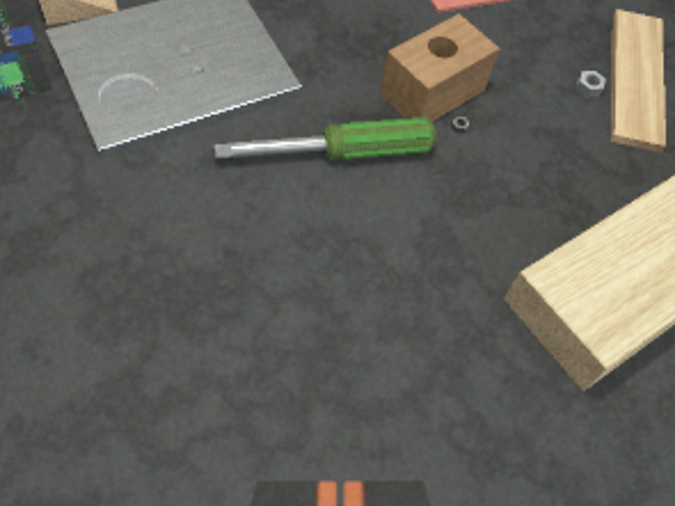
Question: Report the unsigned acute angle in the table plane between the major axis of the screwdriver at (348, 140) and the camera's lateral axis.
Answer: ~10°.

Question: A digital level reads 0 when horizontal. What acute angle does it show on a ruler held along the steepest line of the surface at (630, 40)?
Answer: ~0°.

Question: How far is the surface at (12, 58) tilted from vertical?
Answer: ~0°.

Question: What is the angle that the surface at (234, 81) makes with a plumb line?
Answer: ~90°.

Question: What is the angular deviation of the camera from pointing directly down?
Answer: ~31°.

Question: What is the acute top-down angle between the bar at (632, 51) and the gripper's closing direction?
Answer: ~78°.

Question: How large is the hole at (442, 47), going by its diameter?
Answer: ~0.7 in.

